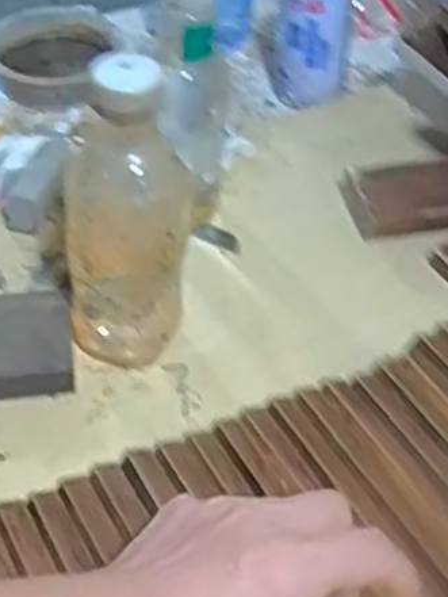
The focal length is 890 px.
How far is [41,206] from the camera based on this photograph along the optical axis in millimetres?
666

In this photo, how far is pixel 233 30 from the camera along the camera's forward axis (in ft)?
2.839

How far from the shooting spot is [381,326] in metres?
0.635

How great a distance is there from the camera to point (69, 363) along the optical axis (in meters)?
0.563

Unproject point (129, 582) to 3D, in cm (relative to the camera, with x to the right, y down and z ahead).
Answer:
(-3.7, 10.9, 34.9)

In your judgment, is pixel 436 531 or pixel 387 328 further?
pixel 387 328

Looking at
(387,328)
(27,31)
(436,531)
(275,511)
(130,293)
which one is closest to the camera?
(275,511)

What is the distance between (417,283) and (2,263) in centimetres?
30.4

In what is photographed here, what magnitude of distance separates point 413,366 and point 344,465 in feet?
0.276

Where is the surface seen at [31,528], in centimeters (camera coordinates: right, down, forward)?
(-9.7, 11.6, 45.1)

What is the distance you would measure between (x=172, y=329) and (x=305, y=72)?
1.027 ft

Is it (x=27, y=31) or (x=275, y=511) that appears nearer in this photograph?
(x=275, y=511)

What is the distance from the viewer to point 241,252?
68.0 cm

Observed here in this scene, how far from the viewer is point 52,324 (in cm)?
57.1

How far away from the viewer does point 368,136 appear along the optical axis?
76.4 centimetres

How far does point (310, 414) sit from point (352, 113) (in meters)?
0.372

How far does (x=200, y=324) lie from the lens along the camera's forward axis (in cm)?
62.6

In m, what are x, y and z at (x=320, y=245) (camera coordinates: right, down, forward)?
(0.072, -0.041, 0.681)

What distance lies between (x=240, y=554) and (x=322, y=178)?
1.393 feet

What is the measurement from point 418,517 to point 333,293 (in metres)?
0.218

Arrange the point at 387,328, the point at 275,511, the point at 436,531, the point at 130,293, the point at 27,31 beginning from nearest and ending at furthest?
the point at 275,511, the point at 436,531, the point at 130,293, the point at 387,328, the point at 27,31

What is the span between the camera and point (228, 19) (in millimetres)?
850
